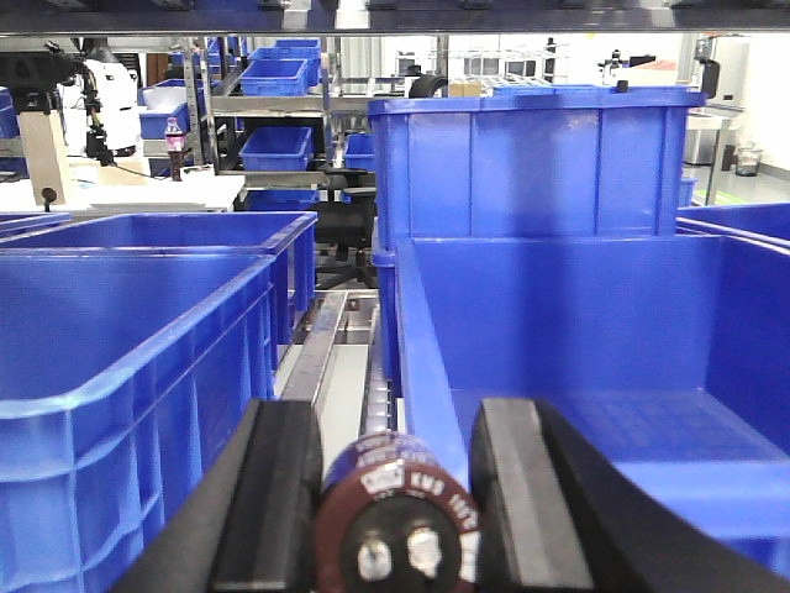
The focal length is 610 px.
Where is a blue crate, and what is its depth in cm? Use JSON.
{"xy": [572, 163], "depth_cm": 64.2}
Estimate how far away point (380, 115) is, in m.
0.636
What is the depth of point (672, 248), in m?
0.624
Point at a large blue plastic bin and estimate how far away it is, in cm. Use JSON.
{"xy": [280, 235], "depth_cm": 73.6}
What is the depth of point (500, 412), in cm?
10.9
